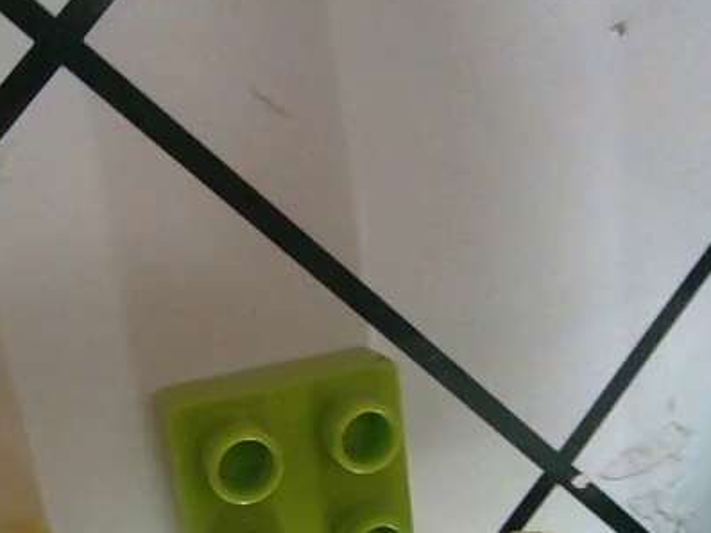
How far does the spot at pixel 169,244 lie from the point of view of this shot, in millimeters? Its depth is about 92 millimeters.
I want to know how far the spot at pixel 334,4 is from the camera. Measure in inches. It's roughly 3.8 inches from the lens.
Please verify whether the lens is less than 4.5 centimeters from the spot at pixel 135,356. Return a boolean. false
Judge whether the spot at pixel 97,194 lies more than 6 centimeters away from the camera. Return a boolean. true
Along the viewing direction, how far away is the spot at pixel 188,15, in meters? Approximately 0.090 meters.
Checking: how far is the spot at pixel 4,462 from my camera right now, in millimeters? I'd say 86 millimeters.
